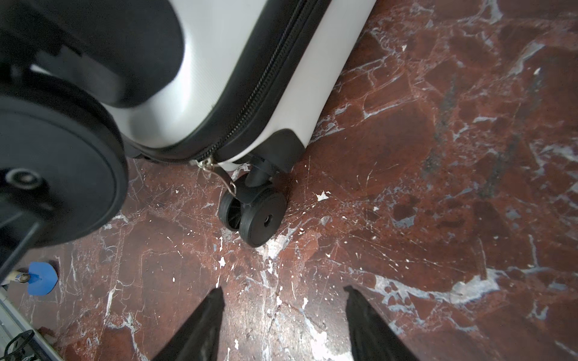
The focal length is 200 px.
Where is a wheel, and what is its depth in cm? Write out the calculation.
Position in the image: (262, 217)
Endpoints: (244, 240), (281, 193)
Size in pixels = √((281 - 244)² + (240 - 193)²) = 60 px
Real size ≈ 5.3 cm
Distance from the camera = focal length × real size / size in pixels = 200 × 5.3 / 60 = 17.7 cm
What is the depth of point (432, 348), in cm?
15.6
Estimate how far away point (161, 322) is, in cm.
26.9
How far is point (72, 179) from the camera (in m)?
0.074
